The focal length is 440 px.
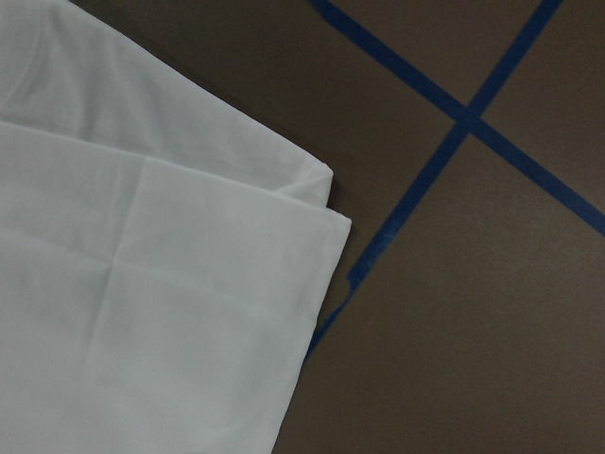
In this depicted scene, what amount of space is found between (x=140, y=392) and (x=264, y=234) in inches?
4.78

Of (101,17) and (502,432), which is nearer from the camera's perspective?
(101,17)

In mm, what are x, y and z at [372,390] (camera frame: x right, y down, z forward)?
(43, 102, 272)

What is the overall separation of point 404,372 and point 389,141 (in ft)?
0.464

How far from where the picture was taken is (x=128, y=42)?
24.6cm

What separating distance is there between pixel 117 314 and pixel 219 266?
2.65 inches

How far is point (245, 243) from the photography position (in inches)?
10.10

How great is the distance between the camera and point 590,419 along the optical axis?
0.912 ft

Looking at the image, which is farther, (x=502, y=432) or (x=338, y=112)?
(x=502, y=432)

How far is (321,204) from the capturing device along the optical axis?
0.257m

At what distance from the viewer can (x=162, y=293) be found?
10.17 inches

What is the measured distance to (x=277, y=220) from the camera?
0.841ft

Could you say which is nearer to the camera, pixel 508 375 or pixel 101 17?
pixel 101 17

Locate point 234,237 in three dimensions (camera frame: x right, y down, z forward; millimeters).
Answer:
(-40, 7, 256)

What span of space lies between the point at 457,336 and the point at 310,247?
10.7 cm

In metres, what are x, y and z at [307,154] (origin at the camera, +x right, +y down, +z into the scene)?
(0.002, -0.041, 0.254)

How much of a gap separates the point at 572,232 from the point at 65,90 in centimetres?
31.0

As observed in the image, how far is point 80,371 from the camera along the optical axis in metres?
0.262

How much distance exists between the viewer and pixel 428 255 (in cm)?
26.5

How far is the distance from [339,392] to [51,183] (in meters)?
0.211

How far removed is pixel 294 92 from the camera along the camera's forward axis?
0.827 ft
